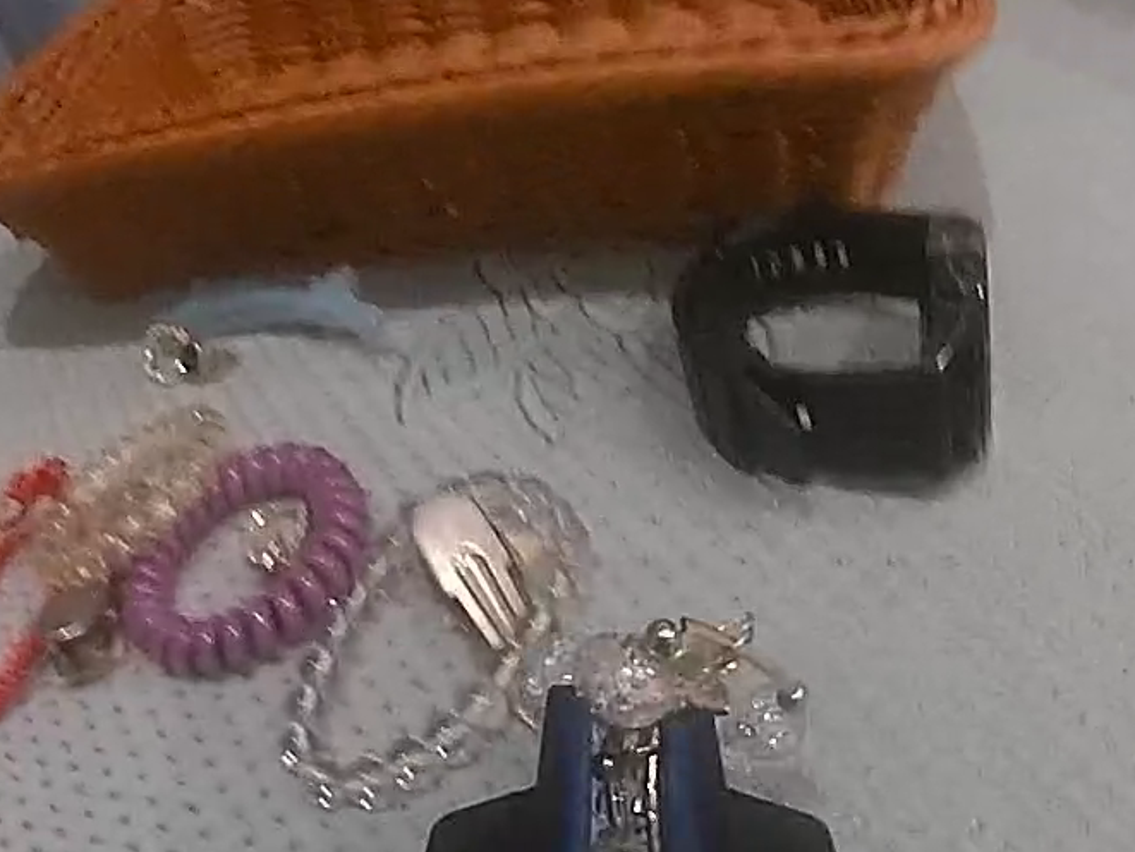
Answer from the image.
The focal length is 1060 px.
The real width of the black watch is roughly 5.7 centimetres.
The estimated depth of the black watch from the camera is 18.3 centimetres.
The estimated depth of the wicker basket from the camera is 20.5 centimetres.
The Euclidean distance from the wicker basket at (543, 64) to the black watch at (857, 428) measures 9.7 centimetres.
